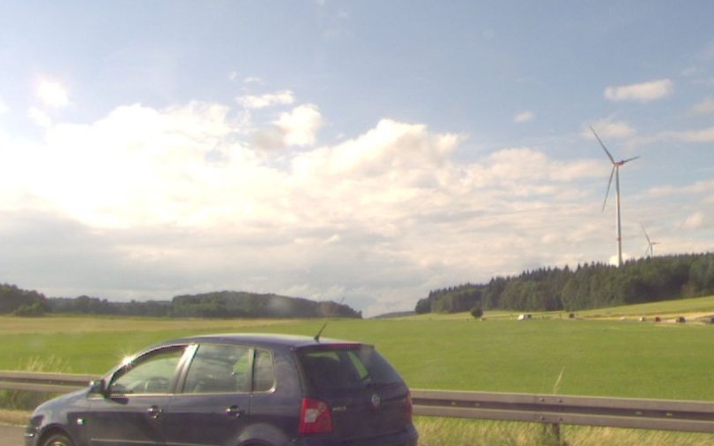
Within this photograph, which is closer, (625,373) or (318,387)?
(318,387)

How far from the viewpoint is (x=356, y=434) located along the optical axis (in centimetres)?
681

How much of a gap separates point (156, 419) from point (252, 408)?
1.08m

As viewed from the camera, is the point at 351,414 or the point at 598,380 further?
the point at 598,380

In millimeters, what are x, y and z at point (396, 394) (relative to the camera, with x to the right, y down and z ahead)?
(339, 1391, 7281)

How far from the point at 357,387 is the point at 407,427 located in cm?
76

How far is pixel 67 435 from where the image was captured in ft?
27.0

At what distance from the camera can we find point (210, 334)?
7.63 metres

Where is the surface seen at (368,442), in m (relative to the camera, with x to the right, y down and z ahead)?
(0.09, 1.69, 6.90)

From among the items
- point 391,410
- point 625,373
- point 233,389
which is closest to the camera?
point 391,410

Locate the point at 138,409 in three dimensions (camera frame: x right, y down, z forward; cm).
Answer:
(-183, 154, 760)

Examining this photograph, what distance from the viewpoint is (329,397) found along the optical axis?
6713mm

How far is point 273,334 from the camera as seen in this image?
779cm

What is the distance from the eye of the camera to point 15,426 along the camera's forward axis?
13907mm

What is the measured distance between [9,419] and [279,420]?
965cm

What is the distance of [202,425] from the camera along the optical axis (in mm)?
7157

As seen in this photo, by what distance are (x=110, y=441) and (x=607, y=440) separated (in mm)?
8414

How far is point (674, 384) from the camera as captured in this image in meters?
40.0

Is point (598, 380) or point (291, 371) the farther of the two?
point (598, 380)

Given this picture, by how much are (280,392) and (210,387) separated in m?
0.68

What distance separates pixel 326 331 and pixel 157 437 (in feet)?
5.44

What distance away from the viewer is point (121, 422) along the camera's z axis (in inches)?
306

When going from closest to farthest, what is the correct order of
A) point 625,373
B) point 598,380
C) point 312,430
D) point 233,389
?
1. point 312,430
2. point 233,389
3. point 598,380
4. point 625,373
